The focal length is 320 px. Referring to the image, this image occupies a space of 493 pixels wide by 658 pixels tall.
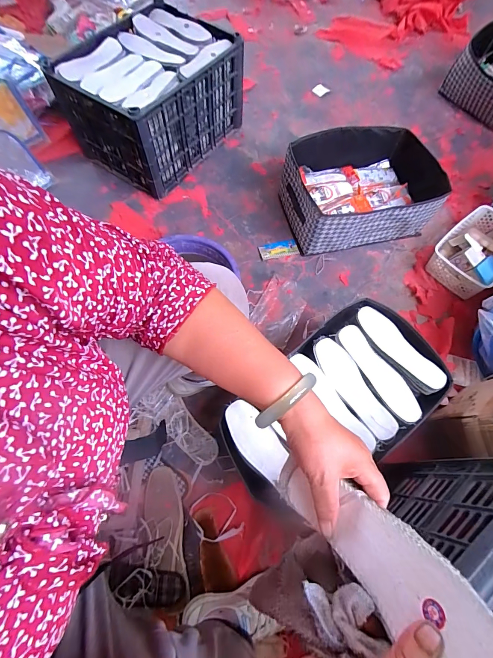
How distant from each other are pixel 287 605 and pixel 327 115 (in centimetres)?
150.2

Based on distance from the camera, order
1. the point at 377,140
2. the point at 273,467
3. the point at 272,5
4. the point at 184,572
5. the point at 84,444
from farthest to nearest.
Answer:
the point at 272,5 > the point at 377,140 > the point at 184,572 > the point at 273,467 > the point at 84,444

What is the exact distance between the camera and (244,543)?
2.258ft

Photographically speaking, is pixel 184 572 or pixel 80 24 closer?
pixel 184 572

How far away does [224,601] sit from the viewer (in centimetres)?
62.7

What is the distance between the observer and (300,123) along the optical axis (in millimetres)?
1275

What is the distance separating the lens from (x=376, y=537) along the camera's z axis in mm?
256

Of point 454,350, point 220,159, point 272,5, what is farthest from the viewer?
point 272,5

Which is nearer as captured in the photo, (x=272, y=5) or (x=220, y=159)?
(x=220, y=159)

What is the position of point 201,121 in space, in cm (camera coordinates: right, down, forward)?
(-14.7, -68.2, 106.9)

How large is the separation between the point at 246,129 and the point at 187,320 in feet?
4.063

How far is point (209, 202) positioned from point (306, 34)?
1.155m

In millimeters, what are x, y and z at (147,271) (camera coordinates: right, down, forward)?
(-95, -55, 313)

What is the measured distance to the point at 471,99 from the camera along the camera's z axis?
1.289m

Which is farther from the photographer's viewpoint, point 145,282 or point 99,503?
point 145,282

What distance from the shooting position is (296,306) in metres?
0.931

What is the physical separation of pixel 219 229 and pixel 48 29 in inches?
53.64

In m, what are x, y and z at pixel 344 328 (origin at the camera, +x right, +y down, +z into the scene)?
(0.220, 0.000, 0.702)

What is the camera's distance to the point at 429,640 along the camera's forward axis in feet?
0.661

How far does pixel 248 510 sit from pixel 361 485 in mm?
513

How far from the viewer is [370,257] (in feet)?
3.327

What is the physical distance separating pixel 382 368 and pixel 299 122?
1071 millimetres

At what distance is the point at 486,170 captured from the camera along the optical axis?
1.175 meters
